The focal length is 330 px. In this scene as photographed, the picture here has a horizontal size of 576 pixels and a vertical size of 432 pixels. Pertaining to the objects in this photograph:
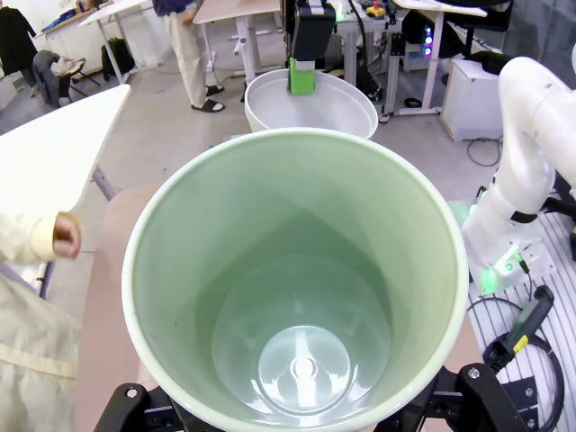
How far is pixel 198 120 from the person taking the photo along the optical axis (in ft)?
7.813

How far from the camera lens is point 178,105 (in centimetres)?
256.2

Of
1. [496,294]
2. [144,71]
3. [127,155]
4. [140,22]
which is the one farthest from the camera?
[144,71]

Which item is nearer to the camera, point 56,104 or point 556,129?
point 556,129

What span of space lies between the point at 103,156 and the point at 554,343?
110.47 inches

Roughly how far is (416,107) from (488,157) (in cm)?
65.6

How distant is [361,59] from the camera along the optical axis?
2026 millimetres

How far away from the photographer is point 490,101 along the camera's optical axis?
5.489 feet

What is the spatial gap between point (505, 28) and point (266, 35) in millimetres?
2571

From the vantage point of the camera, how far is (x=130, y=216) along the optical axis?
22.70 inches

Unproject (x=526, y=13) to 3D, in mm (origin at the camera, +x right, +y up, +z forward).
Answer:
(2457, 2133, 2159)

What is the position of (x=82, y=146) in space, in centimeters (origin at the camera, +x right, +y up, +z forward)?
(-59.2, 21.7, 79.7)

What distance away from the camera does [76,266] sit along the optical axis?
5.451 ft

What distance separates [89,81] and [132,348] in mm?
4045

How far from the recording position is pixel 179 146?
221.2cm

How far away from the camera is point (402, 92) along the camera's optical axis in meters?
2.367

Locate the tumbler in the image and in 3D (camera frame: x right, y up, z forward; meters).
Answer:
[297, 288], at (0.005, -0.034, 0.164)

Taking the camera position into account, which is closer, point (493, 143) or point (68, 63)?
point (493, 143)
